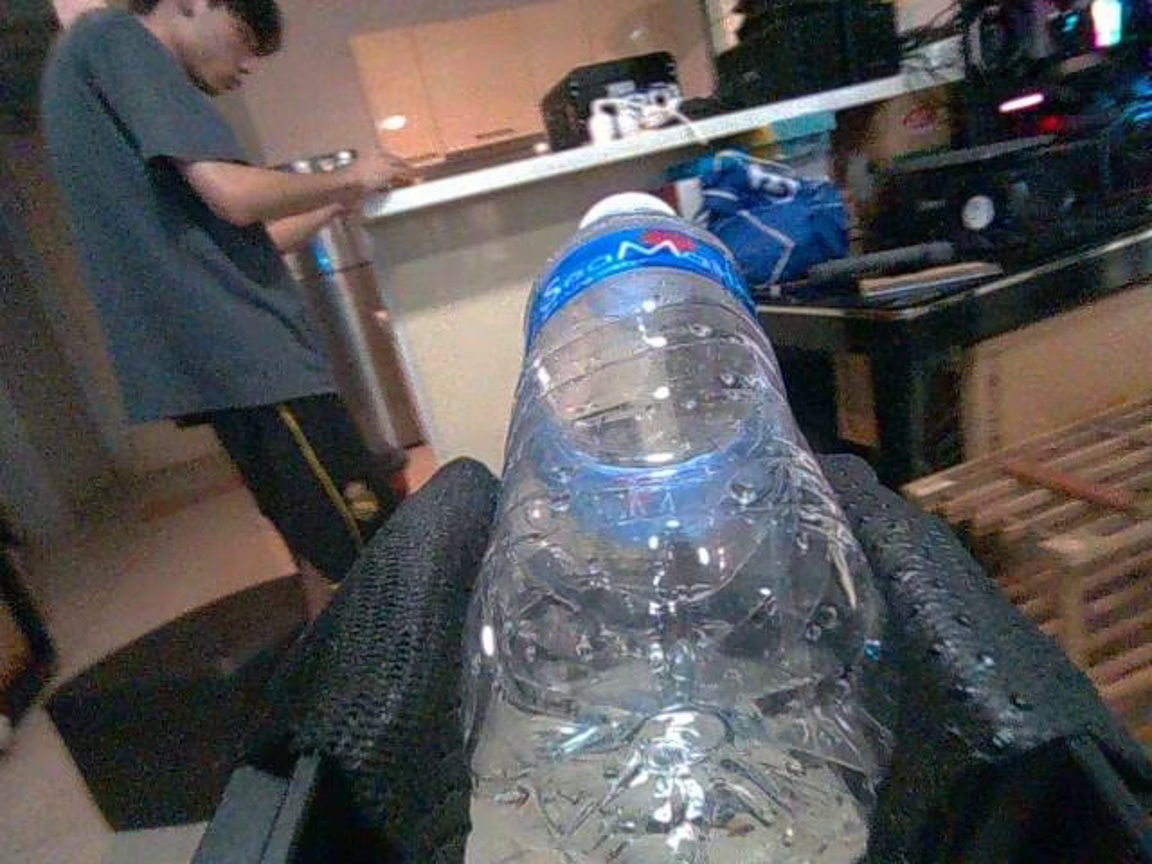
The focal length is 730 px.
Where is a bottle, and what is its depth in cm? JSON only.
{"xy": [674, 620], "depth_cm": 7.0}
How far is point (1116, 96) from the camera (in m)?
1.114
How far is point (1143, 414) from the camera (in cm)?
92.9
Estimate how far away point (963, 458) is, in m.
0.951
